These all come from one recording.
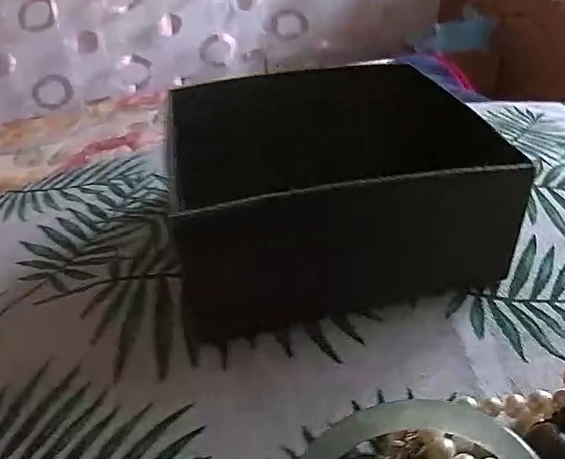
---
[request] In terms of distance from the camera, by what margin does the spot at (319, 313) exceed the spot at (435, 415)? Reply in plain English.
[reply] About 6.6 cm.
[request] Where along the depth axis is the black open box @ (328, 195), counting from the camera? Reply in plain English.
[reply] The black open box @ (328, 195) sits about 16.0 cm away.
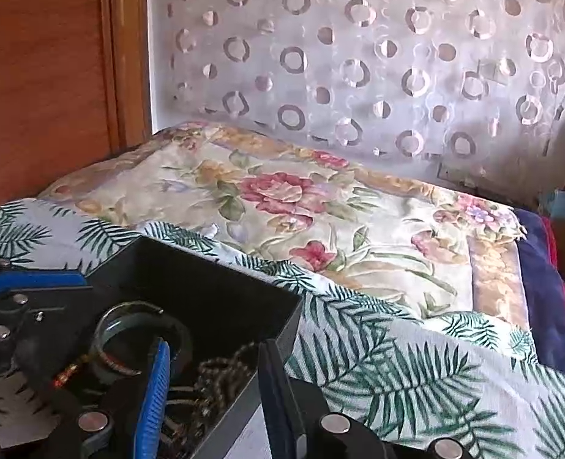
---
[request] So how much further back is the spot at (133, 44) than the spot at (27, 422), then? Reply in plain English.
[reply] 169.0 cm, approximately.
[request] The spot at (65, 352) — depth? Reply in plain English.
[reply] I'd say 20.4 cm.
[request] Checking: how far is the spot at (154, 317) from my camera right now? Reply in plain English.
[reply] The depth is 24.6 cm.
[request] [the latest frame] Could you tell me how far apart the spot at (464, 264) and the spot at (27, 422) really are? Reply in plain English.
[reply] My estimate is 94.6 cm.
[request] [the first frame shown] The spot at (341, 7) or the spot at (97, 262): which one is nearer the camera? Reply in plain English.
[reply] the spot at (97, 262)
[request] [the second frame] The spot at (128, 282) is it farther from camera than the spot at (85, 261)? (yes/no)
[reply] No.
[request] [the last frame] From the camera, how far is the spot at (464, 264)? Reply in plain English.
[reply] Close to 88.3 cm.
